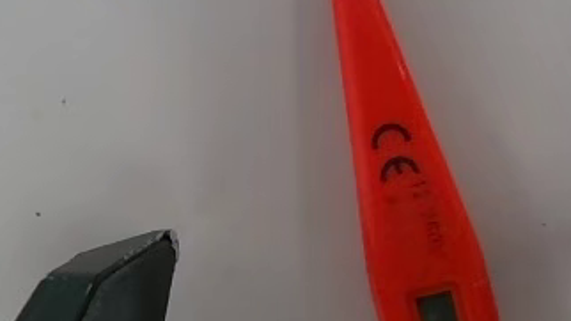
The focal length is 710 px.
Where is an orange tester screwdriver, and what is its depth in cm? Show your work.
Pixel: (430, 279)
Edge pixels: (364, 248), (469, 221)
Apparent size = sqrt((469 - 364)**2 + (248 - 221)**2) = 108 px
Actual size ~ 1.5 cm
Depth = focal length * actual size / apparent size = 710 * 1.5 / 108 = 9.9 cm
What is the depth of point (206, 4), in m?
0.107
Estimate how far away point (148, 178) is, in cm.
10.7
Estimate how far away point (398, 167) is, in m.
0.099
